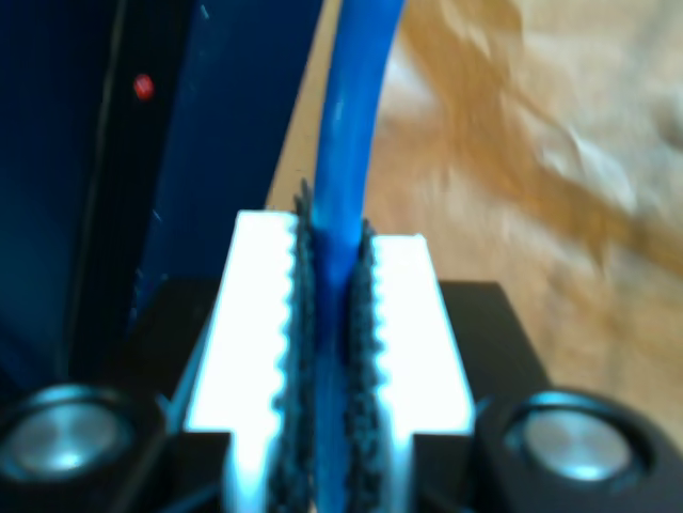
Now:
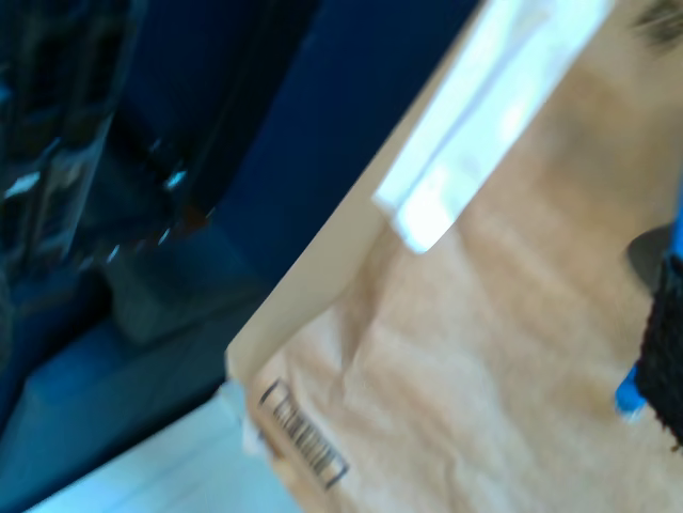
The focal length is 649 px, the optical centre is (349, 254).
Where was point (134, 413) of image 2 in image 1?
out of view
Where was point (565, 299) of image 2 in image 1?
out of view
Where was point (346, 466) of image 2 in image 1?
out of view
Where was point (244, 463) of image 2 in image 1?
out of view
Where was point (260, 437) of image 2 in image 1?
out of view
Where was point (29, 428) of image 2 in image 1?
out of view
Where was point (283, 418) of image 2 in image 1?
out of view
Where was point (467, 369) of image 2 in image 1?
out of view
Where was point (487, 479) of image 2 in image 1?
out of view
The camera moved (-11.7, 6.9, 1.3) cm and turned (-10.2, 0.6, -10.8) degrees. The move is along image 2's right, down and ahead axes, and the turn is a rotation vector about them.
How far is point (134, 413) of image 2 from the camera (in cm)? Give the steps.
In image 1: out of view, so can't triangulate
Depth ≈ 143.7 cm
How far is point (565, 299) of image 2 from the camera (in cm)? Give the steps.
In image 1: out of view, so can't triangulate
Depth ≈ 31.2 cm
